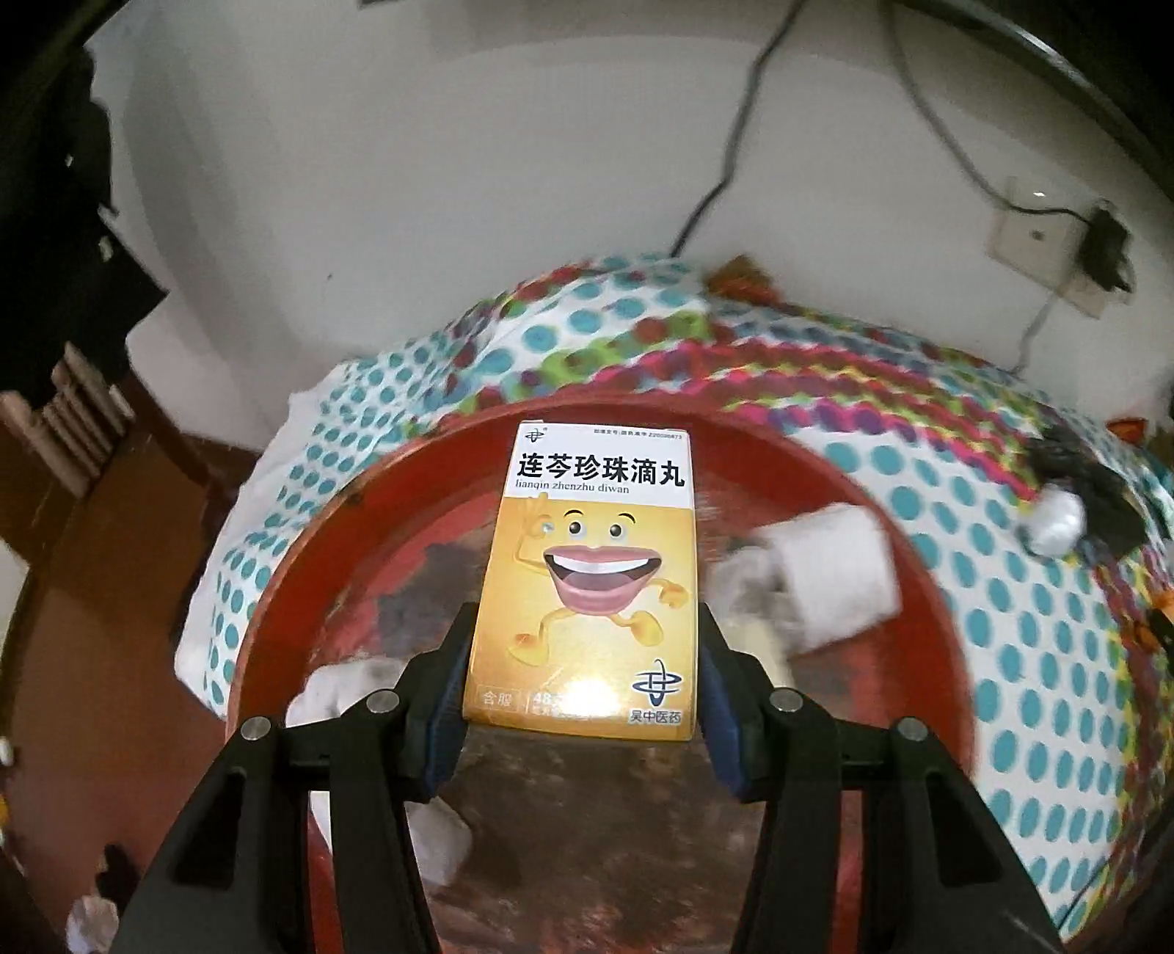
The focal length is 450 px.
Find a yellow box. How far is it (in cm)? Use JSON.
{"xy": [585, 637], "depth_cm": 9.7}
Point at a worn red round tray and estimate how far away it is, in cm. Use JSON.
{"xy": [532, 787], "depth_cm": 15.9}
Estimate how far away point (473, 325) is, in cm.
45.0
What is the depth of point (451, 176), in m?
0.348
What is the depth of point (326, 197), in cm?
38.2
